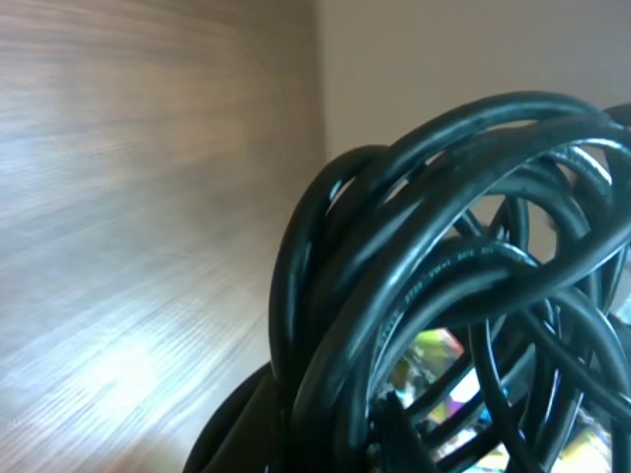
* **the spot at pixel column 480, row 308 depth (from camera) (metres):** 0.093
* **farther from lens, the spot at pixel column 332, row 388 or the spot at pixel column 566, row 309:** spot at pixel column 566, row 309
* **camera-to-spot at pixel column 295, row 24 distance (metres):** 0.707
